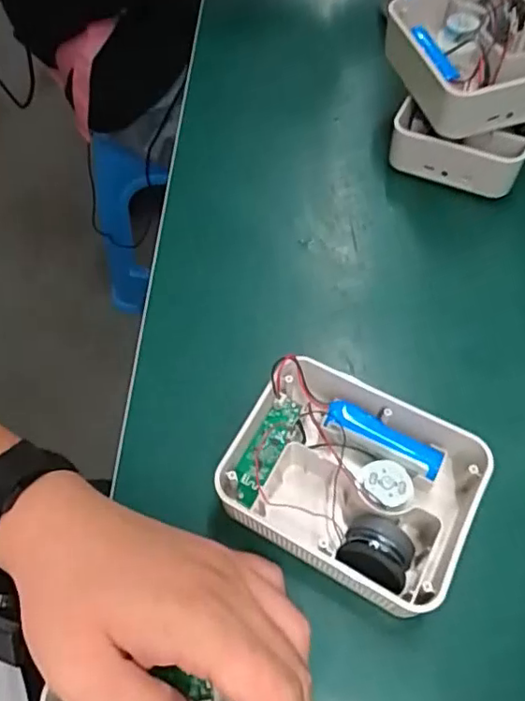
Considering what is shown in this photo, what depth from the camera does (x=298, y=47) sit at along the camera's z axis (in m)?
0.58

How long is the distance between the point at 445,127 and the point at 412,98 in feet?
0.15

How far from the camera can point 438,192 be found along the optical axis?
0.48 m

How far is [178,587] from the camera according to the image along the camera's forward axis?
27.1 cm

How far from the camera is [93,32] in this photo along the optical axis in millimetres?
682

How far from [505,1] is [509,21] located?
1.5 cm

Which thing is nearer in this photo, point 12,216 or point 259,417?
point 259,417

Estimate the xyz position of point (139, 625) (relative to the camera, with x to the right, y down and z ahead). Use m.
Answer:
(-0.053, 0.116, 0.254)

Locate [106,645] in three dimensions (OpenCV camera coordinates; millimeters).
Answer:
(-67, 125, 253)

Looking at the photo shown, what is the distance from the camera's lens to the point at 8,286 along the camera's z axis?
175.6 cm

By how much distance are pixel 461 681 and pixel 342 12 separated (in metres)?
0.61

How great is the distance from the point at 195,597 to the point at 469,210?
36.2 cm

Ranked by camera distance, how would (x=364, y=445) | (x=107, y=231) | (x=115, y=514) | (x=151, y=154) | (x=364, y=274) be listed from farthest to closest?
(x=107, y=231)
(x=151, y=154)
(x=364, y=274)
(x=364, y=445)
(x=115, y=514)

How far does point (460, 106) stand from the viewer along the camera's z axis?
416mm

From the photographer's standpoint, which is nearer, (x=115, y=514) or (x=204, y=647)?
(x=204, y=647)

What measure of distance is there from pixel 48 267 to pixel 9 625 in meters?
1.47

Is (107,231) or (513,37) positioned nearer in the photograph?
(513,37)

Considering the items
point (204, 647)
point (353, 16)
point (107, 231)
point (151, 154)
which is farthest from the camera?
point (107, 231)

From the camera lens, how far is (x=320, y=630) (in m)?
0.33

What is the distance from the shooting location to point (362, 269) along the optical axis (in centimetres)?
44.1

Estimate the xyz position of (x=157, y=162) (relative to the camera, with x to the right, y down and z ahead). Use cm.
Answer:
(-16.8, -30.0, 91.4)

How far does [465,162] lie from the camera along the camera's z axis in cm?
44.9

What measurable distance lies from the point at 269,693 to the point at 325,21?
0.60 meters
